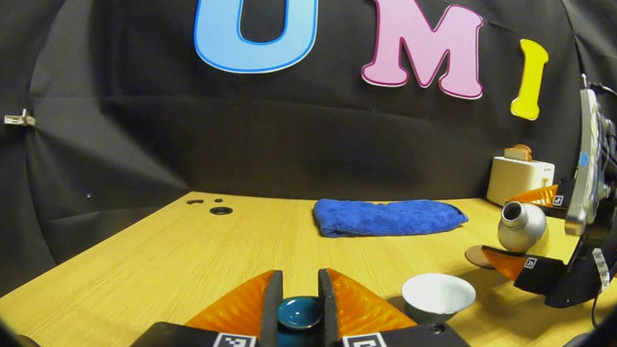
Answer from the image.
**Question:** What's the distance between the spot at 270,111 and the spot at 332,105, in centimeters? Number only.
**Answer:** 14.6

**Question:** I'd like the distance from the camera to the spot at 97,132. (in centimeters) Number only.
**Answer:** 45.9

**Question:** Tell me how far into the scene the spot at 261,237 sits, measured from the camera. (in centimeters) Number only.
**Answer:** 42.0

